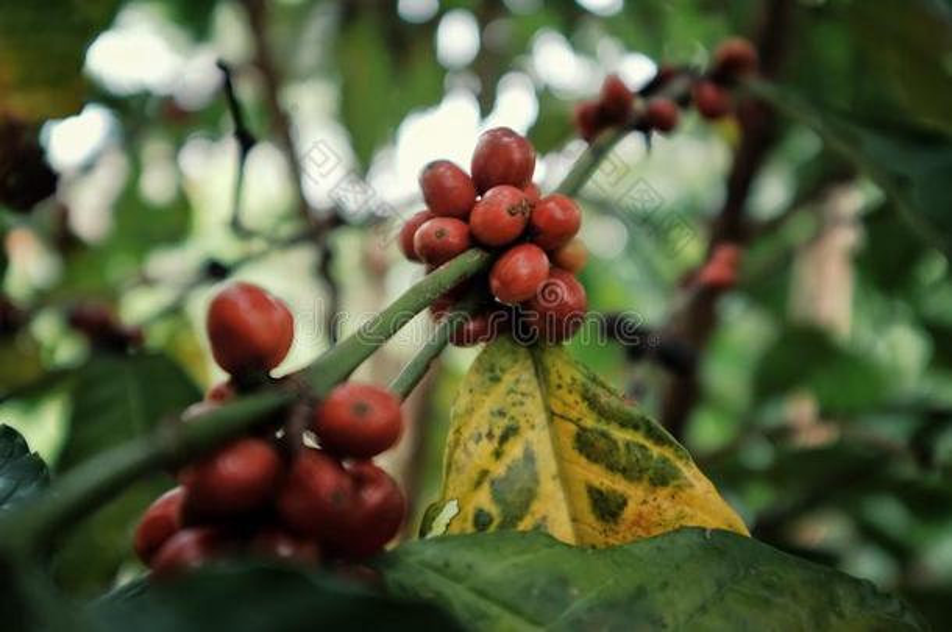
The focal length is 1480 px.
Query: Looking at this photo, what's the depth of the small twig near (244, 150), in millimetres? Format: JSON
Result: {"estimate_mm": 349}
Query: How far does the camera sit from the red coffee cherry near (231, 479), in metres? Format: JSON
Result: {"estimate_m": 0.222}
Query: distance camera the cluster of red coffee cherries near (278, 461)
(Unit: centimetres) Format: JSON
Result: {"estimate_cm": 23.0}
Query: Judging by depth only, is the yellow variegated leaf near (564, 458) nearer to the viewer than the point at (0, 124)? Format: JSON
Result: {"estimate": true}
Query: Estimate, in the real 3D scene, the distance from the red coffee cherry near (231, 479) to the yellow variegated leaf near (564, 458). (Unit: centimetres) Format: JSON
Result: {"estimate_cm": 8.0}
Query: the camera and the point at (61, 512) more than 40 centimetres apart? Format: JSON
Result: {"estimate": false}
